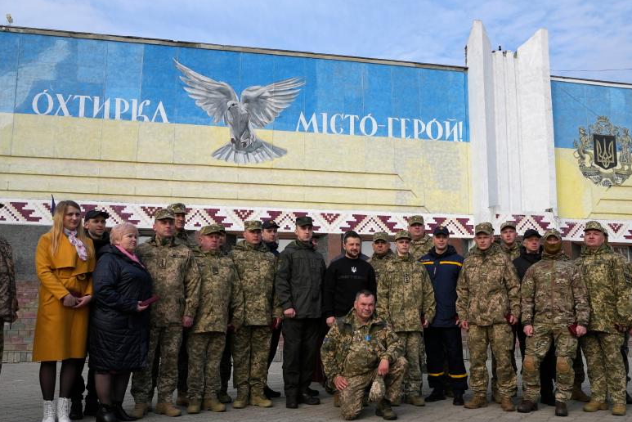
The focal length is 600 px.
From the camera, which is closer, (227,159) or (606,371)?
(606,371)

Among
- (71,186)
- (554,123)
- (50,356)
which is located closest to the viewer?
(50,356)

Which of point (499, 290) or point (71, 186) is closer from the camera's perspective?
point (499, 290)

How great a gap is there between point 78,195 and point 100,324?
38.1ft

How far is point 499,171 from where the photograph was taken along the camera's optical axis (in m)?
18.5

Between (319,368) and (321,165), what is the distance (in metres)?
10.1

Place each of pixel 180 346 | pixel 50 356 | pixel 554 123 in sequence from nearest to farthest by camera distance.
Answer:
pixel 50 356 < pixel 180 346 < pixel 554 123

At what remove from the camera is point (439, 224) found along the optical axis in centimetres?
1771

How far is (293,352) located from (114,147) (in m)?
11.5

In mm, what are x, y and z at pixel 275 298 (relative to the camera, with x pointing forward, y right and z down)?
(6689, -449, 989)

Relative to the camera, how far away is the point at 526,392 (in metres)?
6.25

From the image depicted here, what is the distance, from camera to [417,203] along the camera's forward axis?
17789mm

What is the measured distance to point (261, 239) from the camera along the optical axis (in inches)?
276

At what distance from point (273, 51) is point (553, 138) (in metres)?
9.19

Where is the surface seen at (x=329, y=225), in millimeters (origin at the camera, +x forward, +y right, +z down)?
(17195, 381, 415)

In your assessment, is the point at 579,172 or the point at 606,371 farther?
the point at 579,172

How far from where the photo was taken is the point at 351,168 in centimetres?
1751

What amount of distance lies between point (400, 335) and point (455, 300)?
83cm

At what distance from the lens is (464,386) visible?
6.78 meters

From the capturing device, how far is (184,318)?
19.9 feet

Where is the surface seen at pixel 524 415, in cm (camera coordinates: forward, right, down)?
(604, 214, 209)

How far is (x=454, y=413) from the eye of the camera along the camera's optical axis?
6112mm

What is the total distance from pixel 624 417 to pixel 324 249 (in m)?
11.8
